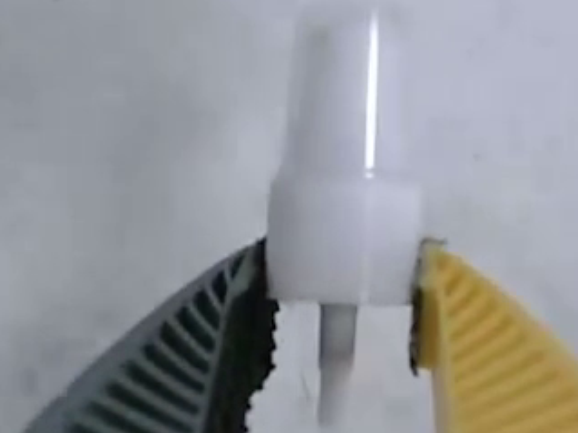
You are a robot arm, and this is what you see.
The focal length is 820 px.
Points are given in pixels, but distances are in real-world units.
The spot at pixel (x=189, y=211) and the spot at pixel (x=529, y=31) are 3.5 inches apart.
From the spot at pixel (x=495, y=15) to the spot at pixel (x=240, y=129) it is 2.5 inches.
The estimated depth of the spot at pixel (x=279, y=20) from the camera is 7.0 inches.
